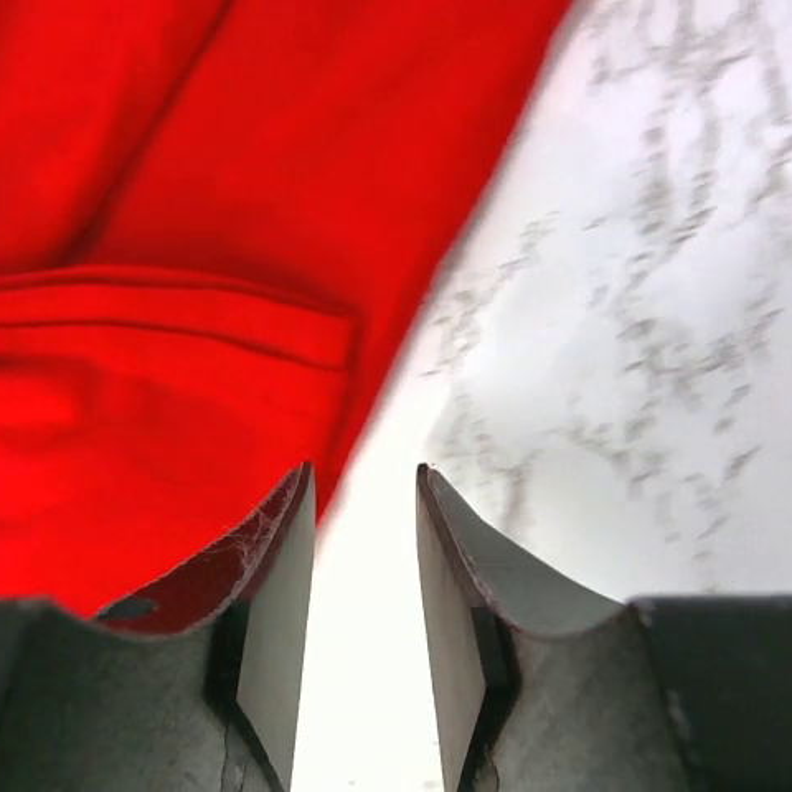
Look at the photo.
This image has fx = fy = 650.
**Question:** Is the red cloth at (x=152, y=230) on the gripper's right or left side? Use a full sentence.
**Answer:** Relative to the gripper, the red cloth at (x=152, y=230) is on the left.

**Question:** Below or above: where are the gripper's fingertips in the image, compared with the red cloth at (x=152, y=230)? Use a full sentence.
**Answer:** In the image, the gripper's fingertips are below the red cloth at (x=152, y=230).

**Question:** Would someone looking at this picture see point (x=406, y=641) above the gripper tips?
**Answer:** No.

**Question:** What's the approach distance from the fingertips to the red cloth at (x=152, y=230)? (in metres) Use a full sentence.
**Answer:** The remaining forward travel before the fingers are even with the red cloth at (x=152, y=230) is 0.084 m.

